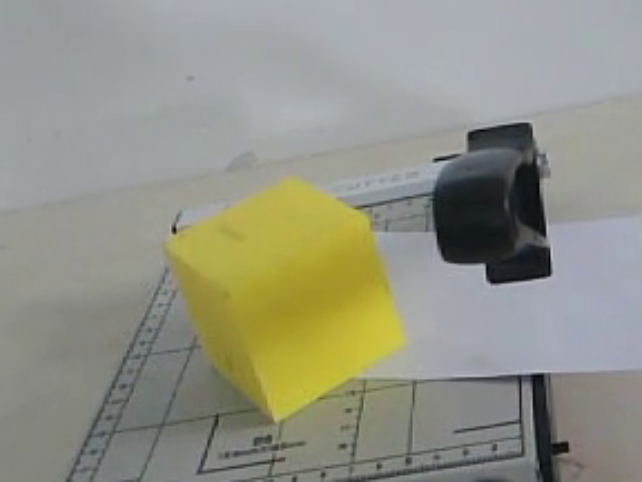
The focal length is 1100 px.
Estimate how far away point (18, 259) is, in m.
0.676
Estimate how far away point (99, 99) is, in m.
0.697
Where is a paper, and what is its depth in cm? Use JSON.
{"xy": [578, 320], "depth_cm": 41.8}
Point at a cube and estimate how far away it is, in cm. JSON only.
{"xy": [279, 275], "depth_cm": 38.9}
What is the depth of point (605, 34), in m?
0.660
